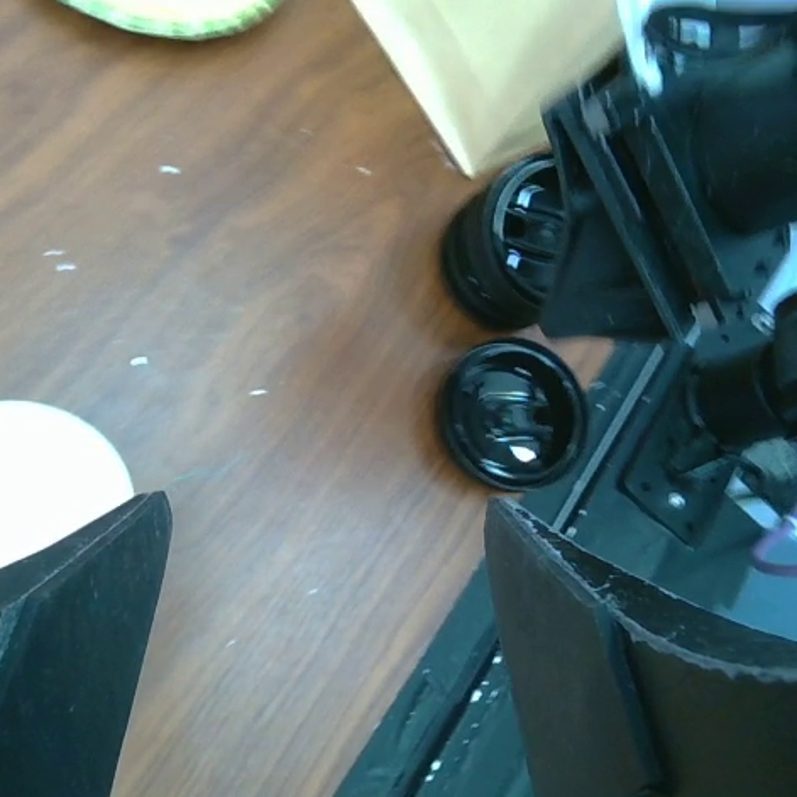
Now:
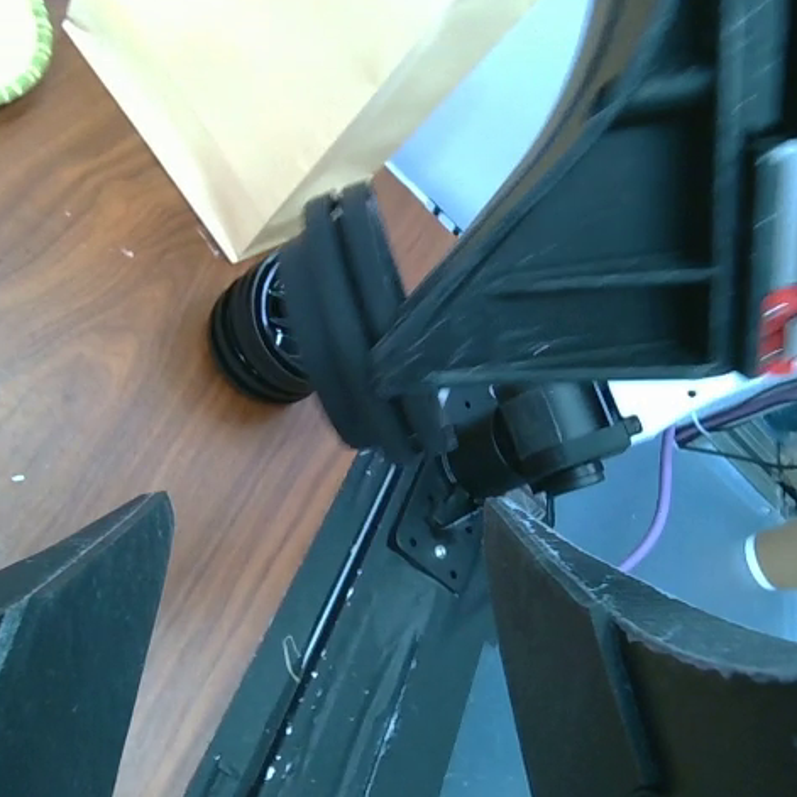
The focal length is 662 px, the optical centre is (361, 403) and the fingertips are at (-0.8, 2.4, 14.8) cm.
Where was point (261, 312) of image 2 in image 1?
[496, 232]
